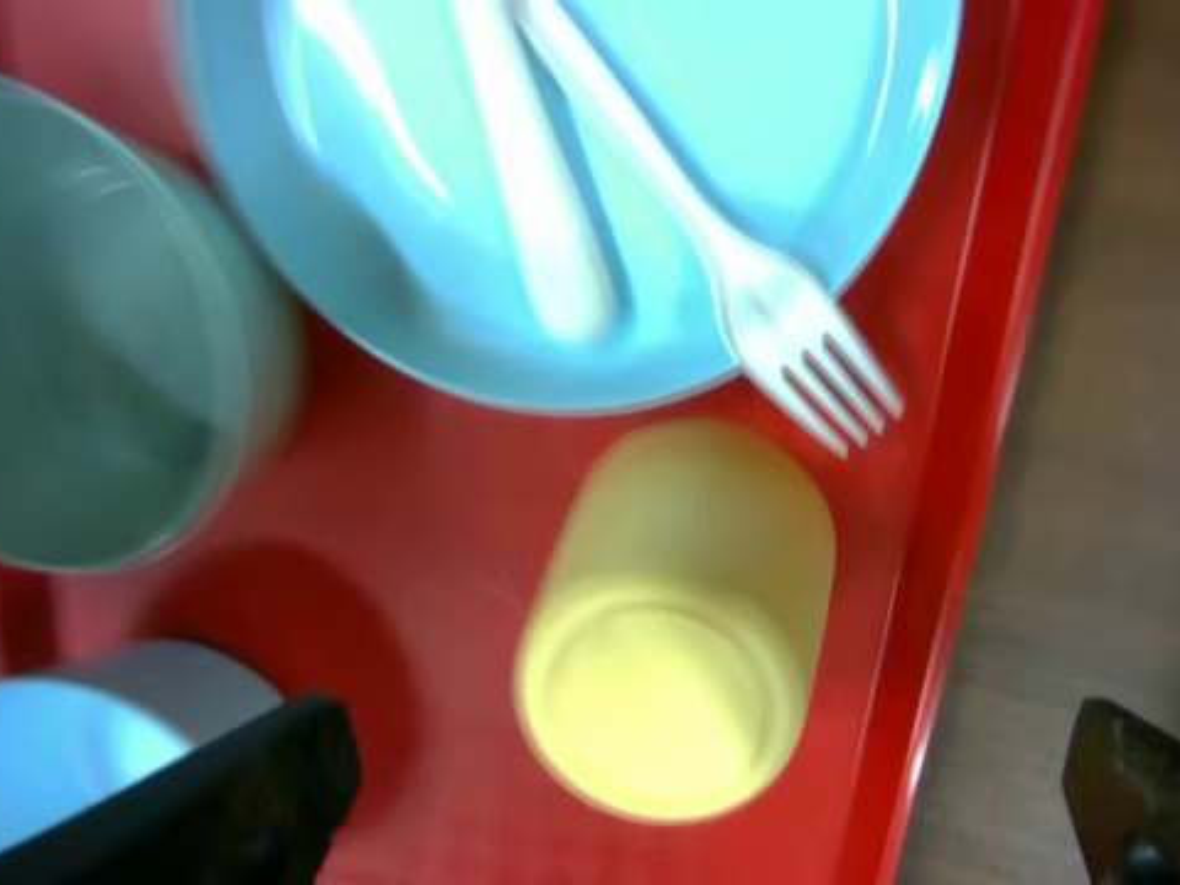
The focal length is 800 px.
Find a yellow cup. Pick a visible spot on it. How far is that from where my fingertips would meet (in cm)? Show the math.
Where the fingertips would meet: at (701, 733), depth ≈ 9.5 cm
Yellow cup: at (669, 650), depth ≈ 14.6 cm
Forward = object depth − fingertip depth = 14.6 − 9.5 = 5.1 cm
Right of the fingertips ≈ -0.6 cm
Down from the fingertips ≈ 0.4 cm
Distance = √(forward² + right² + down²) = √(5.1² + (-0.6)² + 0.4²) = 5.2 cm
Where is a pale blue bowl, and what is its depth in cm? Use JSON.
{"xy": [790, 89], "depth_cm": 19.7}
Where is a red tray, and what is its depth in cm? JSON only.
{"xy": [352, 578], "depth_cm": 25.1}
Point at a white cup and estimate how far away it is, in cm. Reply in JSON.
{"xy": [40, 741], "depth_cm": 24.2}
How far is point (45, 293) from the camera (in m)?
0.228
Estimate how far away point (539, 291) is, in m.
0.213
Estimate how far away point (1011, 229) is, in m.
0.194
